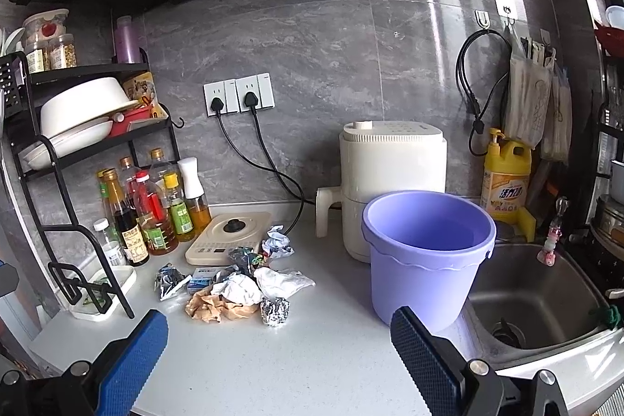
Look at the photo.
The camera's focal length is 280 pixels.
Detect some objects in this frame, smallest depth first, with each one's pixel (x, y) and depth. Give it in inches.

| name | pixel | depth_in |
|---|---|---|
| white bowl | [73, 107] | 13.7 |
| white bowl | [93, 132] | 15.9 |
| crumpled foil ball | [274, 313] | 16.7 |
| white air fryer | [378, 158] | 17.0 |
| purple plastic bucket | [428, 248] | 17.5 |
| crumpled brown paper | [206, 307] | 17.6 |
| crumpled white tissue | [238, 288] | 17.9 |
| crumpled white tissue | [273, 284] | 18.6 |
| yellow detergent bottle | [507, 167] | 19.8 |
| crumpled white tissue | [277, 245] | 23.1 |
| soy sauce bottle | [124, 216] | 23.9 |

